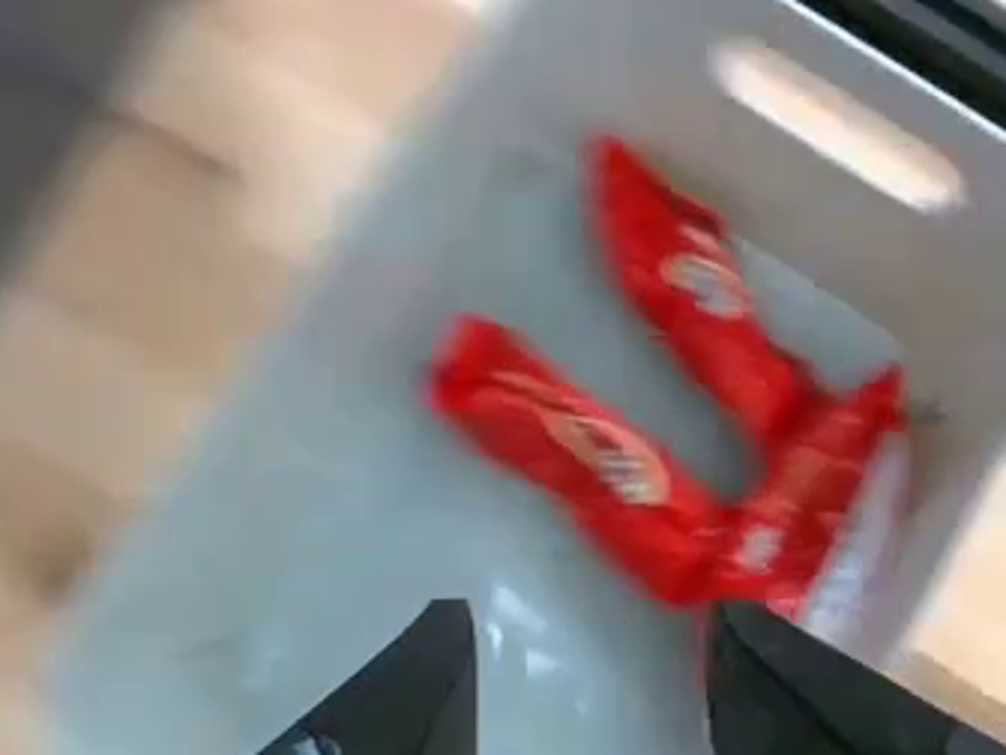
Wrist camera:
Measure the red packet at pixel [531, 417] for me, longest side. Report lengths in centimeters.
8.2 centimeters
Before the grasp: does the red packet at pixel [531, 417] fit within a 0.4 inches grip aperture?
No
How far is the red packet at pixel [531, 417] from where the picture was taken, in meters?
0.234 meters
